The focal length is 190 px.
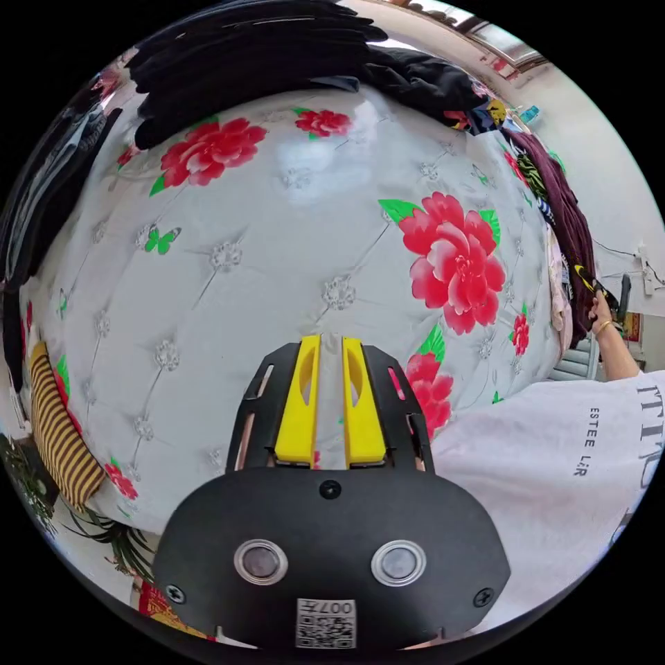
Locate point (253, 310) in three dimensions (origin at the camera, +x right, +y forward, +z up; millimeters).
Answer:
(-68, 155, 23)

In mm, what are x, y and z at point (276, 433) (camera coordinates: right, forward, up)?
(-22, 66, -36)

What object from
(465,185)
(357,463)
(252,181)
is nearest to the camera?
(357,463)

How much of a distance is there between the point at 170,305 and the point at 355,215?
192mm

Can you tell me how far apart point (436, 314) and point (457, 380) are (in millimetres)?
87

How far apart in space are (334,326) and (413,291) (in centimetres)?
8.7

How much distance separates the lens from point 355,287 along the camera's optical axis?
0.171 m

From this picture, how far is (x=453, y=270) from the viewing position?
191 mm

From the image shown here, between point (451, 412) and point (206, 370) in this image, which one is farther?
point (451, 412)

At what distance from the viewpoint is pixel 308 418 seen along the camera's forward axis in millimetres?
73

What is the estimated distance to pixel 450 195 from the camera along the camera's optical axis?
186 mm

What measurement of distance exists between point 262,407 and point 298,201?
174 mm

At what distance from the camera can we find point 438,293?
0.618ft

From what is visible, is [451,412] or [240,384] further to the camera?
[451,412]

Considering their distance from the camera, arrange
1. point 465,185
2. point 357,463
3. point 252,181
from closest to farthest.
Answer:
point 357,463
point 252,181
point 465,185

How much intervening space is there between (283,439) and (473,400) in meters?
0.258

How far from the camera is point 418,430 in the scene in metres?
0.068

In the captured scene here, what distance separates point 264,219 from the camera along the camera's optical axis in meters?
0.149

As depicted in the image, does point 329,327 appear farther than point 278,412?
Yes

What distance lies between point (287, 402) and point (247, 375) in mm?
99

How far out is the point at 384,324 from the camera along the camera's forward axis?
0.179 meters

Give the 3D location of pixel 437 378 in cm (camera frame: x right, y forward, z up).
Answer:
(11.6, 19.8, -4.6)

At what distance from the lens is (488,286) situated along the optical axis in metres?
0.205
